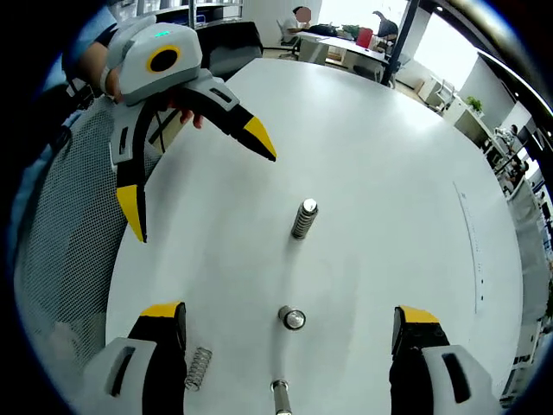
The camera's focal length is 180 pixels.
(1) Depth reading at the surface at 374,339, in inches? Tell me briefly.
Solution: 6.0 inches.
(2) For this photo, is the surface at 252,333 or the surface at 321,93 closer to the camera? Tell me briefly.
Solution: I'd say the surface at 252,333.
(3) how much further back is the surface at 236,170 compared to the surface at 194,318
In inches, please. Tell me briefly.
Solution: 3.2 inches, approximately.
